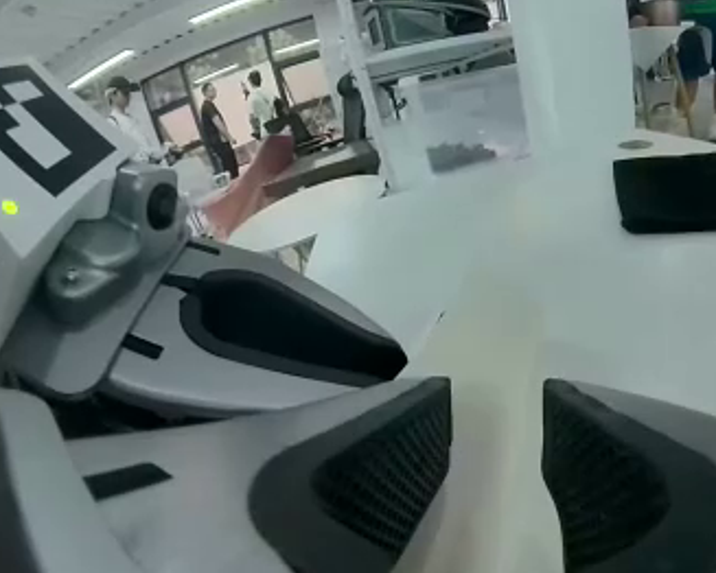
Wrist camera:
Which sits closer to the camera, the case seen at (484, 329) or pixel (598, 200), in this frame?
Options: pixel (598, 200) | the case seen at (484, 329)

the case seen at (484, 329)

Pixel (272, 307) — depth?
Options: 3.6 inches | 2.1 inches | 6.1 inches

6.1 inches

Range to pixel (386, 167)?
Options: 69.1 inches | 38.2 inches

38.2 inches

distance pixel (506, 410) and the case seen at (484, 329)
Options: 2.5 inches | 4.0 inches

2.5 inches

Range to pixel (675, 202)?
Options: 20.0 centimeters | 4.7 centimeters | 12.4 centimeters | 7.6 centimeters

20.0 centimeters

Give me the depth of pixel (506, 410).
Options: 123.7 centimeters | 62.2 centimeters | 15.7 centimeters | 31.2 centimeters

15.7 centimeters

